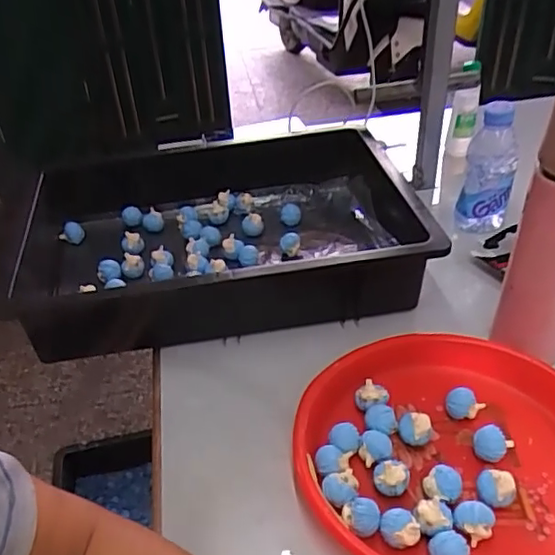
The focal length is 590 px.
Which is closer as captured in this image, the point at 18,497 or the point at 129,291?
the point at 18,497

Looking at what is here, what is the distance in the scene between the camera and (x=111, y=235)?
77.3 centimetres

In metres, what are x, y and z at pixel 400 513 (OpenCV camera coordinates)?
(0.091, 0.176, 0.434)

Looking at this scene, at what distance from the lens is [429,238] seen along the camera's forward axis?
600 millimetres

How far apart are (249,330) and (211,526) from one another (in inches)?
8.75

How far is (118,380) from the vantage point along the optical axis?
1.559m

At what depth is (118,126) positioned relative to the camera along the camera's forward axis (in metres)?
2.022

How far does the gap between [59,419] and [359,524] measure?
3.948 ft

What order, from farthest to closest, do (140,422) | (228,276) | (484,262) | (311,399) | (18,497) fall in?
(140,422) > (484,262) > (228,276) > (311,399) > (18,497)

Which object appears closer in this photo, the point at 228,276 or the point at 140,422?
the point at 228,276

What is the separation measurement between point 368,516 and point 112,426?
1135mm

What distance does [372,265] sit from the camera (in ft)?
1.893

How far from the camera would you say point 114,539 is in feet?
1.217

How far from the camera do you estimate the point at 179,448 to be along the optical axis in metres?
0.521

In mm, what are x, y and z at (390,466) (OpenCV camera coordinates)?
(88, 149, 459)

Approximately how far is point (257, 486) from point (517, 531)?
201 millimetres

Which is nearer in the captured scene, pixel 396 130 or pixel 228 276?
pixel 228 276

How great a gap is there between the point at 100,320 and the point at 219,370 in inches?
5.12

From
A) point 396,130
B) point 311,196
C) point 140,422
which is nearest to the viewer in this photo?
point 311,196

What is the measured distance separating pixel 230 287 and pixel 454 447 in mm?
246

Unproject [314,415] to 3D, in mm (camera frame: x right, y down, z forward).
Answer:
(31, 119, 500)

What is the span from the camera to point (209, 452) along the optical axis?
51.5 centimetres

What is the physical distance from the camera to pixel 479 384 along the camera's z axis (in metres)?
0.562
